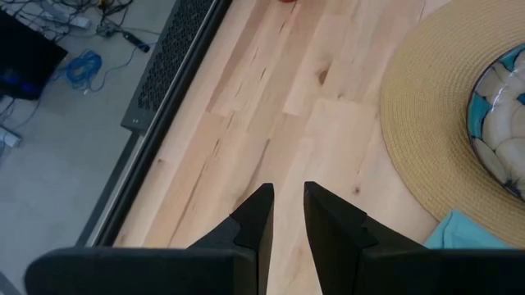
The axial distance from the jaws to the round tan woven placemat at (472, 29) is 28.6 cm.
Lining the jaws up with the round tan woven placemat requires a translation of 26.4 cm right and 8.7 cm up.
